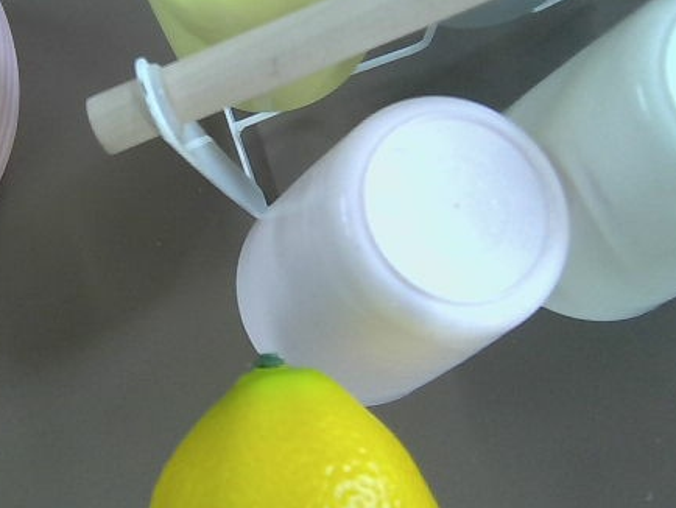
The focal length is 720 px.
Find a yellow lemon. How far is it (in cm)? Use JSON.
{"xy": [290, 486], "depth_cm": 11.9}
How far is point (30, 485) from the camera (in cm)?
33.6
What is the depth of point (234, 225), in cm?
33.4
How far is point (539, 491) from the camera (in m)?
0.299
